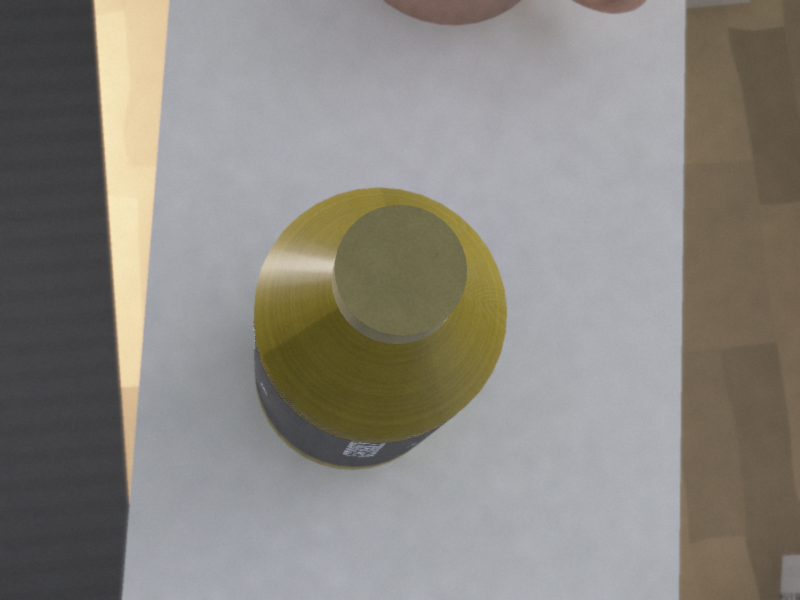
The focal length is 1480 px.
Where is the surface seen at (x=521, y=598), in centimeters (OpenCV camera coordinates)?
(4.1, 10.1, 49.9)

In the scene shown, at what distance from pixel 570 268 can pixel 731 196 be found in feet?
2.497

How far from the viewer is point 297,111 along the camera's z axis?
20.56 inches

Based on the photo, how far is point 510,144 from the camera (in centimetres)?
52.7

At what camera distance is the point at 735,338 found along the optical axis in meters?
1.224

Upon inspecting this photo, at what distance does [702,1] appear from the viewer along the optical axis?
49.53 inches

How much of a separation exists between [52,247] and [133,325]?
2.503 ft

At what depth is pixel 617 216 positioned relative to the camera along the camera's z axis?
52.6 centimetres

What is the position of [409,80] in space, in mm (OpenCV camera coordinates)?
(3, -78, 528)

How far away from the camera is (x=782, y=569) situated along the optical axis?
1.191m

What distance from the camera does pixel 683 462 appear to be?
1.202m

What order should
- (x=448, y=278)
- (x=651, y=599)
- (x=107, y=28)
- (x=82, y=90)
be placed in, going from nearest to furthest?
(x=448, y=278), (x=651, y=599), (x=107, y=28), (x=82, y=90)

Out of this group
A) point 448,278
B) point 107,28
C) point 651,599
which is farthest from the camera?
point 107,28

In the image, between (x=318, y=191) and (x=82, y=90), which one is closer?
(x=318, y=191)

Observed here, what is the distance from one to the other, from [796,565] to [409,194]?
86.4cm

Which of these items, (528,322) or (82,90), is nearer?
(528,322)

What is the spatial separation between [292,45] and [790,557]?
0.795m

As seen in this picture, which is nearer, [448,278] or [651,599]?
[448,278]

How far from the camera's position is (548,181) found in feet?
1.726

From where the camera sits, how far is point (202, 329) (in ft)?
1.657

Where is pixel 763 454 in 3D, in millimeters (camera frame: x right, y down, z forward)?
(297, 126, 1209)

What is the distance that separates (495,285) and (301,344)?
0.178 feet

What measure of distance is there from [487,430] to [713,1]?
84.5 centimetres
